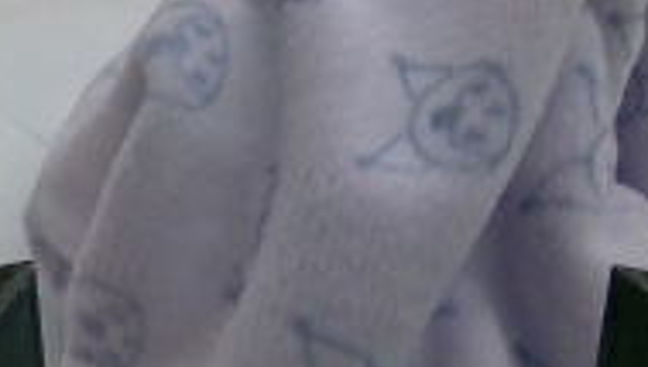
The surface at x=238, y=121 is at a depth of 4.6 inches.
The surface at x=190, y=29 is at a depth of 4.8 inches.
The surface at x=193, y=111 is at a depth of 4.5 inches.
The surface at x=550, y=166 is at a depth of 4.7 inches.
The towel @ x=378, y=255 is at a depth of 3.8 inches.
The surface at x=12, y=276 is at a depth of 3.5 inches.
